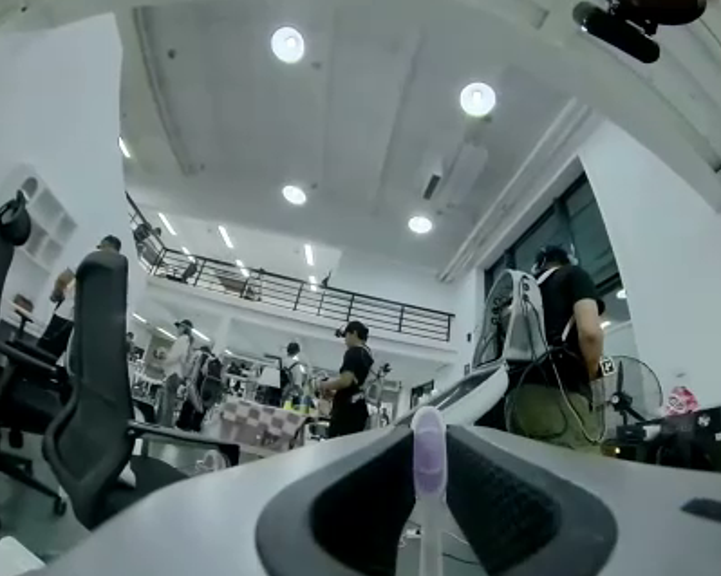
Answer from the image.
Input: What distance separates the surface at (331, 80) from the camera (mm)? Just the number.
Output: 4409
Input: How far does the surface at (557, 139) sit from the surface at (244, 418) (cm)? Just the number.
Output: 537.1
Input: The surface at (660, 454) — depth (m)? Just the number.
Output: 0.833
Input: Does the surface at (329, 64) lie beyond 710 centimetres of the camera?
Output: no
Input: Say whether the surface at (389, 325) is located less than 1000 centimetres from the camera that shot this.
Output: yes
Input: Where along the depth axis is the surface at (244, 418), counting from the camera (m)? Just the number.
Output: 1.776
